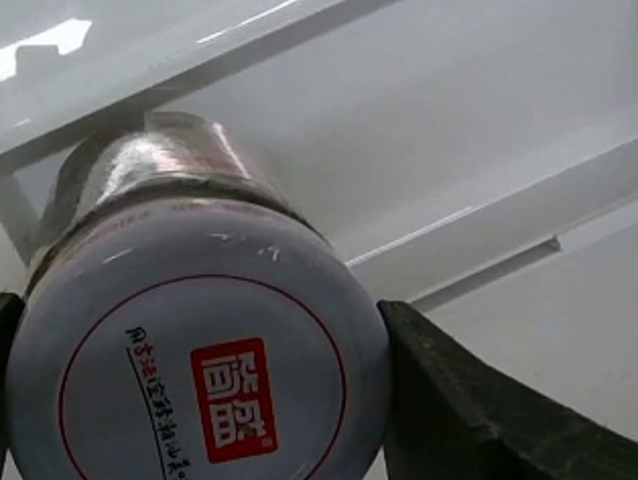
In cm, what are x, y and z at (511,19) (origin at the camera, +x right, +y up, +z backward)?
(5.6, 6.5, -24.1)

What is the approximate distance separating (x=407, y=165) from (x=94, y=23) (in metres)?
0.101

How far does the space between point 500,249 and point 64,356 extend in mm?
146

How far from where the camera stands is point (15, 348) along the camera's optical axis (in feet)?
0.375

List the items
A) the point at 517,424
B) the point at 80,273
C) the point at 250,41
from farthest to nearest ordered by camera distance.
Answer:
the point at 250,41, the point at 80,273, the point at 517,424

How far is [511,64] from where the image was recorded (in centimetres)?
24.5

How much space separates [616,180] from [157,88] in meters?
0.134

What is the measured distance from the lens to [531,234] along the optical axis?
0.747 feet

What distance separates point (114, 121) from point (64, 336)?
12.0 centimetres

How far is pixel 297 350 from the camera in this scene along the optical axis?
121mm

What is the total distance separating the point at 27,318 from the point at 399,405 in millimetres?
58

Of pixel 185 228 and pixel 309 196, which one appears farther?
pixel 309 196

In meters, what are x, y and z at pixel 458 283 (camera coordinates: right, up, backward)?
(0.038, -0.012, -0.227)

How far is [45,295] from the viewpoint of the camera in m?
0.112

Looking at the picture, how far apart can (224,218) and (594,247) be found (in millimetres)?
195

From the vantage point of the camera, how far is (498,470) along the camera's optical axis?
0.265 ft

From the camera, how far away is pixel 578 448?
0.082 metres

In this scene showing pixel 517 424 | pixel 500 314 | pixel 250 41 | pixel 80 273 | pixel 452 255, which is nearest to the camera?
pixel 517 424

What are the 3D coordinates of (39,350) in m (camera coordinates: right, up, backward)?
(-0.040, -0.016, -0.112)

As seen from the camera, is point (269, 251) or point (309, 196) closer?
point (269, 251)

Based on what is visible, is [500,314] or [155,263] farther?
[500,314]

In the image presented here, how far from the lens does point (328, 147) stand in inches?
9.42

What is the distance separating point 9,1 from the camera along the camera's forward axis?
0.206 metres
